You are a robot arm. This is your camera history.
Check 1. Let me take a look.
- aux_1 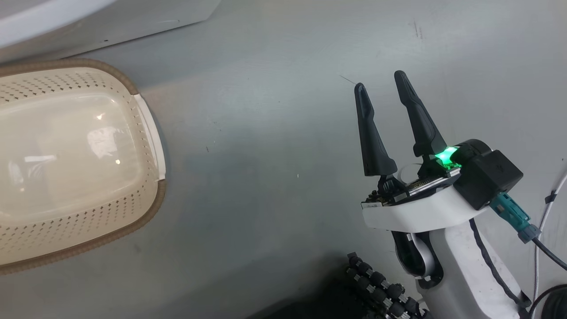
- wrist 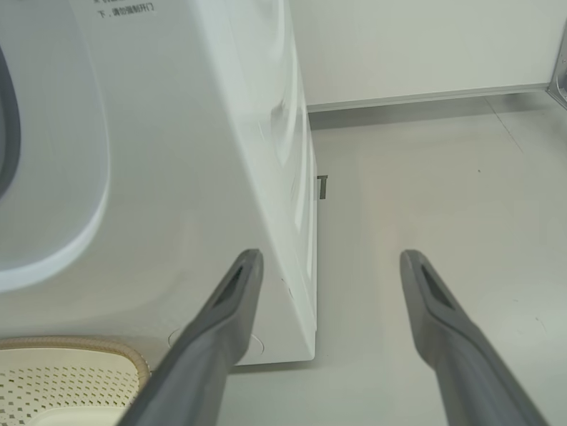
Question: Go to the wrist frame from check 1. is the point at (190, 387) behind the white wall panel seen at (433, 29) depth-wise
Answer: nope

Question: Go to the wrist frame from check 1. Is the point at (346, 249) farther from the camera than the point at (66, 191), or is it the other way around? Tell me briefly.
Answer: I think the point at (346, 249).

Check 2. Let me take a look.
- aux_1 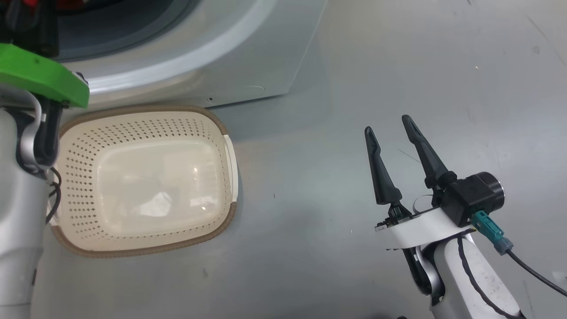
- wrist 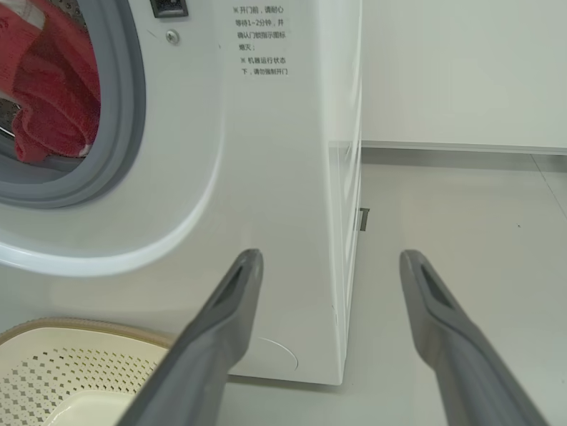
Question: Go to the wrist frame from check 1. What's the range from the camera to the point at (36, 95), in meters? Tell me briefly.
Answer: Maybe 0.241 meters.

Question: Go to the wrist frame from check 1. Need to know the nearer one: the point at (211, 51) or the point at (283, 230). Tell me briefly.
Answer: The point at (211, 51).

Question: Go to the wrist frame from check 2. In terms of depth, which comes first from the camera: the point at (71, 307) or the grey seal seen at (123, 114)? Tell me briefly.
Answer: The grey seal seen at (123, 114) sits closer.

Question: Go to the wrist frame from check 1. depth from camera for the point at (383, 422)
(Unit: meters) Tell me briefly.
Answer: It's roughly 0.374 meters from the lens.

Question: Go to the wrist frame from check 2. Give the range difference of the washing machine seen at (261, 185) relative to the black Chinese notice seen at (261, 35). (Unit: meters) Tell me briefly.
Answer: Depth difference is 0.058 meters.

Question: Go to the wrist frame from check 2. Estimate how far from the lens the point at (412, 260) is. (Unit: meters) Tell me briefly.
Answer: It's 0.105 meters away.

